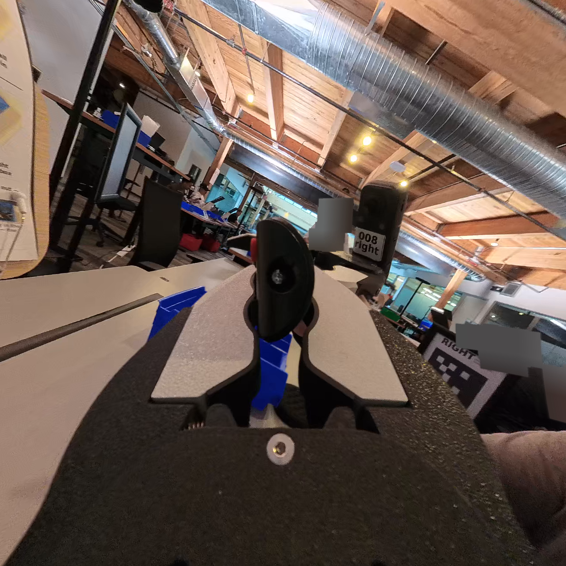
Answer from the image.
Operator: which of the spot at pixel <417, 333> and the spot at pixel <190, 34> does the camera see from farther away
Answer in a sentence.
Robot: Between the spot at pixel <190, 34> and the spot at pixel <417, 333>, the one that lies farther from the camera is the spot at pixel <417, 333>.
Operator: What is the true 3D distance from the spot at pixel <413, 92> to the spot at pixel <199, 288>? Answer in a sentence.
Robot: The real-world distance between the spot at pixel <413, 92> and the spot at pixel <199, 288> is approximately 253 cm.
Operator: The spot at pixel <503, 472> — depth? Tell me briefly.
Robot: The depth of the spot at pixel <503, 472> is 33 cm.
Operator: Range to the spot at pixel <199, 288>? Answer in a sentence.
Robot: The spot at pixel <199, 288> lies at roughly 62 cm from the camera.
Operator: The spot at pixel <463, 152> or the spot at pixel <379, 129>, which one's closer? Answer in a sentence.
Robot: From the camera's viewpoint, the closer of the spot at pixel <379, 129> and the spot at pixel <463, 152> is the spot at pixel <463, 152>.
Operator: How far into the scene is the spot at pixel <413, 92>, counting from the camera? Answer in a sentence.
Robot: The estimated depth of the spot at pixel <413, 92> from the camera is 202 cm.
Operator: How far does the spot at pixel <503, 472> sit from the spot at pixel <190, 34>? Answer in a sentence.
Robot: Measured point to point, the spot at pixel <190, 34> and the spot at pixel <503, 472> are 536 cm apart.
